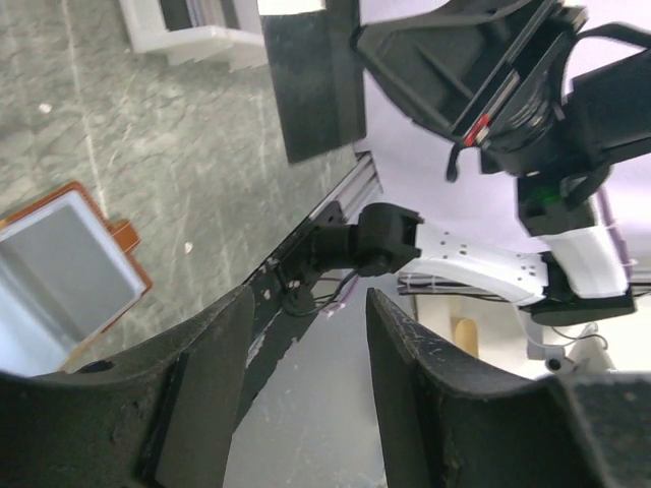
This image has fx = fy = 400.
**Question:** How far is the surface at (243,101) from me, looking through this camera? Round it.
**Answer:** Approximately 47 centimetres.

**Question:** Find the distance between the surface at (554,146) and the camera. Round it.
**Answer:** Approximately 30 centimetres.

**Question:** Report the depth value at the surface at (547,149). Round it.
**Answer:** Approximately 30 centimetres.

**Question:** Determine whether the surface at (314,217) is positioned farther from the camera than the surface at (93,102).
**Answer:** Yes.

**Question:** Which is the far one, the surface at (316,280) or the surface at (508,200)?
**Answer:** The surface at (508,200).

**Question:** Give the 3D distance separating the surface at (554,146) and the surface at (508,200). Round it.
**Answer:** Approximately 45 centimetres.

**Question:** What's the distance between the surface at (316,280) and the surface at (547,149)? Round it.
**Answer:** Approximately 35 centimetres.

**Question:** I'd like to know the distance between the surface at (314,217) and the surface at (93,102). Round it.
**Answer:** Approximately 33 centimetres.

